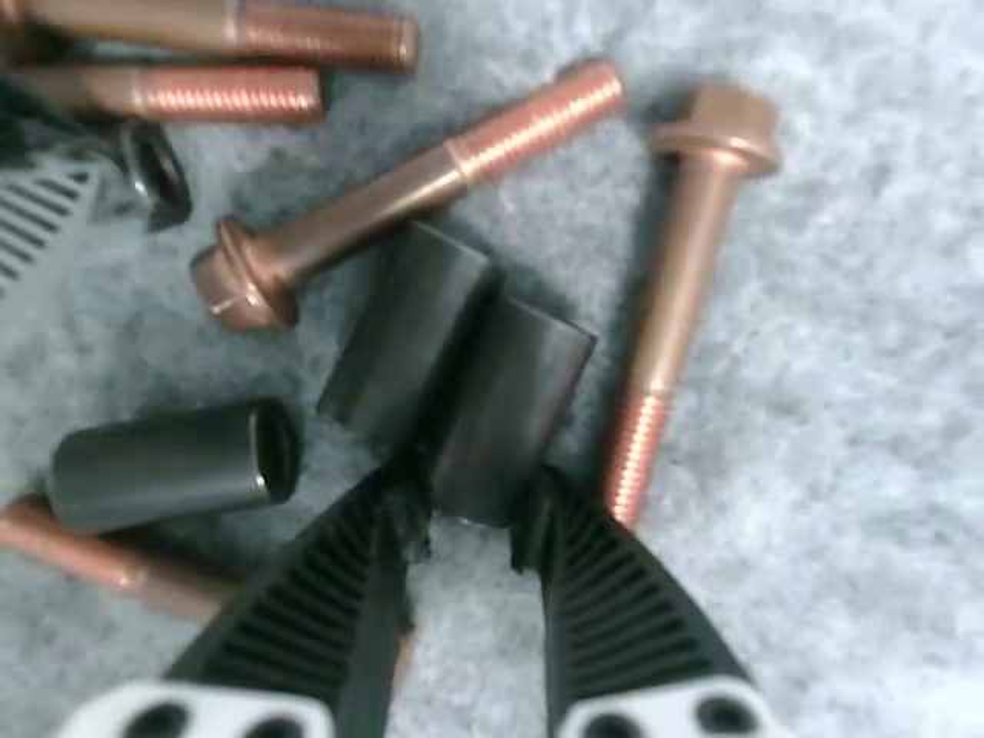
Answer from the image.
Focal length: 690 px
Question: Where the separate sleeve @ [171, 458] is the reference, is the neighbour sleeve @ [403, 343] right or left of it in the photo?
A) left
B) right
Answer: B) right

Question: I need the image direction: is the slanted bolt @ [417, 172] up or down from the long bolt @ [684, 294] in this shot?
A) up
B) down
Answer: A) up

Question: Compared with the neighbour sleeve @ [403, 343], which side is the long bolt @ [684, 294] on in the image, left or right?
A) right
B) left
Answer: A) right

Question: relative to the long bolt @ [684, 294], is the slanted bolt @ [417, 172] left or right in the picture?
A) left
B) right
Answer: A) left

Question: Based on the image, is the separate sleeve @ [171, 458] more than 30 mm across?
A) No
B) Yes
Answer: A) No

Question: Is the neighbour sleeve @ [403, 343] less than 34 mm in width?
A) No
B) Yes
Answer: B) Yes

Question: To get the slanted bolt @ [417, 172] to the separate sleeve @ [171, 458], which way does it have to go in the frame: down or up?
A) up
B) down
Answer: B) down

